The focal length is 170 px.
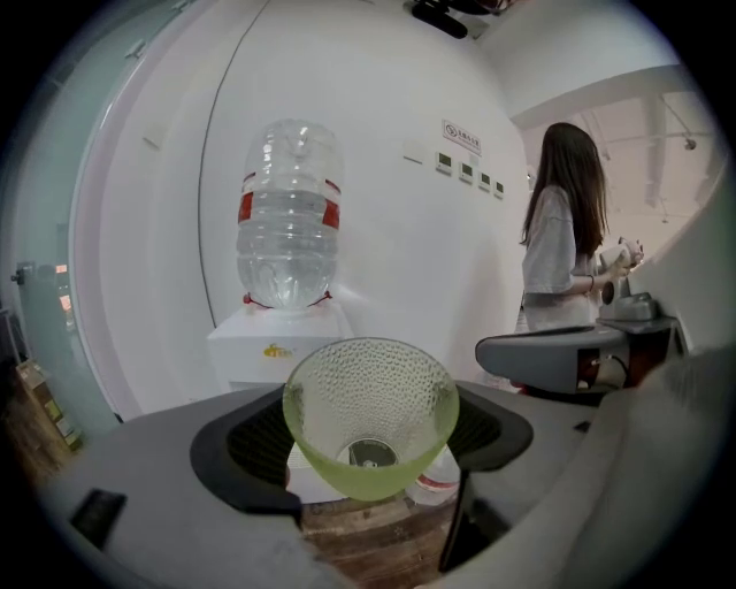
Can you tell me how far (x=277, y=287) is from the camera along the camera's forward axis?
13.45 inches

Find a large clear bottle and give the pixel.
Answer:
(288, 219)

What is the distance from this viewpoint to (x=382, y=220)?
623mm

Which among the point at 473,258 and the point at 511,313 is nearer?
the point at 473,258

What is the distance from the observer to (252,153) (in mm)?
281

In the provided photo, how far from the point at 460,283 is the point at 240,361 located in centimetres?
88.2

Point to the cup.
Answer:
(372,413)

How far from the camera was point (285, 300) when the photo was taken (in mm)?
368

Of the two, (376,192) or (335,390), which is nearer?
(335,390)

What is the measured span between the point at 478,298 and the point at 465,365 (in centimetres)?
40.7

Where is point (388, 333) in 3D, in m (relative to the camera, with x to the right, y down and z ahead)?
(0.079, 0.159, 0.717)

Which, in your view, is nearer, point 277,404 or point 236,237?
point 277,404

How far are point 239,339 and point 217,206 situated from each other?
19.20 inches

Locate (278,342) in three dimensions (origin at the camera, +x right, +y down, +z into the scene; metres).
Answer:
(-0.172, 0.089, 0.303)

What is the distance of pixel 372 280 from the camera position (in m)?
0.655

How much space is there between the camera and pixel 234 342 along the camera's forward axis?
0.279m

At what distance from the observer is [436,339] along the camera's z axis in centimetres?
80.6

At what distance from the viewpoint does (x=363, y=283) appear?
0.647 metres

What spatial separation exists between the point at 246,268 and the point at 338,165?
1.095ft
